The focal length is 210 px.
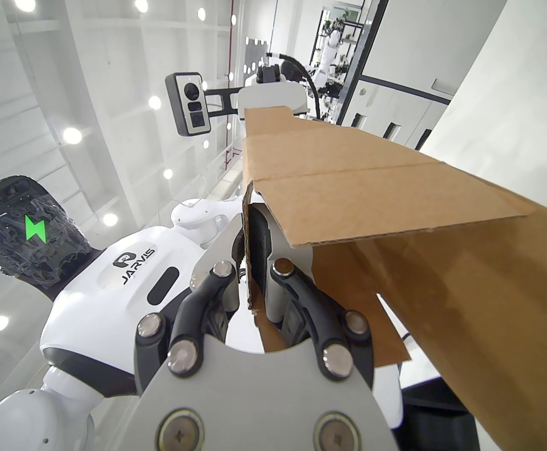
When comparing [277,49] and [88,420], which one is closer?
[88,420]

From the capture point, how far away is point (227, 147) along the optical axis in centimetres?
722.6

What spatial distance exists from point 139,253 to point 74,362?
165 millimetres

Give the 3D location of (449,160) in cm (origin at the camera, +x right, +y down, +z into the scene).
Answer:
(40.1, -12.8, 41.3)

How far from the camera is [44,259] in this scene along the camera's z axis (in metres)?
0.346

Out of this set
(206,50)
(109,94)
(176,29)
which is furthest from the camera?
(206,50)

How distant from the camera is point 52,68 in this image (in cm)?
257.7

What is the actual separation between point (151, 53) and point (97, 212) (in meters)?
3.344

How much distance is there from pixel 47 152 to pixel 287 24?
6.924 metres

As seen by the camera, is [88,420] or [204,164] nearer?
[88,420]

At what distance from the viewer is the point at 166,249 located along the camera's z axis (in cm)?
35.5

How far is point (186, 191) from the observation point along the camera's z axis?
619.3 centimetres

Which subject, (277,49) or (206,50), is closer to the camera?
(206,50)

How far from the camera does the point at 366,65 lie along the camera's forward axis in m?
0.656

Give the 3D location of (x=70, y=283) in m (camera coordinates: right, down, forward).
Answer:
(-0.319, 0.104, 0.326)

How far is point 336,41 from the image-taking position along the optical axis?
1.531 metres

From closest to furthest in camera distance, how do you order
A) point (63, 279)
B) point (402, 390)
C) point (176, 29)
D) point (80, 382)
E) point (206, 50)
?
point (80, 382)
point (63, 279)
point (402, 390)
point (176, 29)
point (206, 50)

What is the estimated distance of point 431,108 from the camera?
667mm

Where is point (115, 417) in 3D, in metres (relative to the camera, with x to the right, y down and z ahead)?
(-2.731, 3.654, 3.485)

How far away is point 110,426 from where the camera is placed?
3380 mm

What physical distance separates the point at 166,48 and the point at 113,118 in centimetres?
209.8

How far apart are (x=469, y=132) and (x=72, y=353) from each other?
770 millimetres

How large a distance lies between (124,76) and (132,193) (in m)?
2.205
